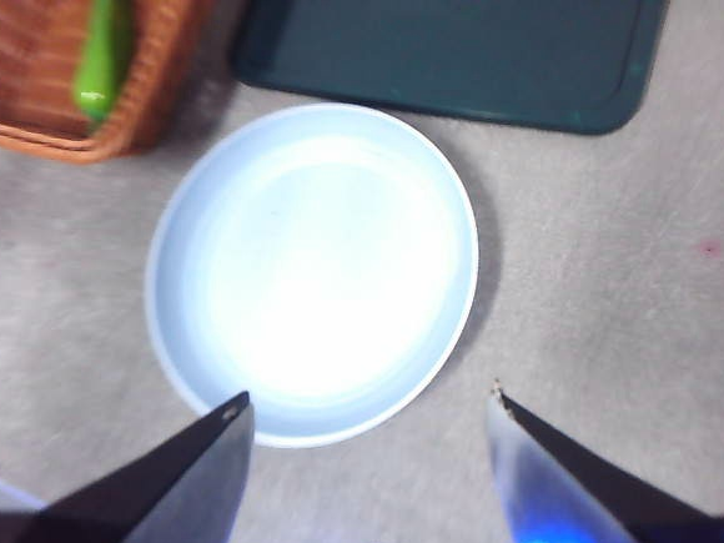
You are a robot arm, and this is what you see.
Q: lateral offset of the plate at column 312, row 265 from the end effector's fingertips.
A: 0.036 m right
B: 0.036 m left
B
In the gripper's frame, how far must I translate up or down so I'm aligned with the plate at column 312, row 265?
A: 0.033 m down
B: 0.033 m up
A
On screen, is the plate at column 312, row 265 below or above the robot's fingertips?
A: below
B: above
B
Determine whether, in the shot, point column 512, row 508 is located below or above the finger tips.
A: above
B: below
B
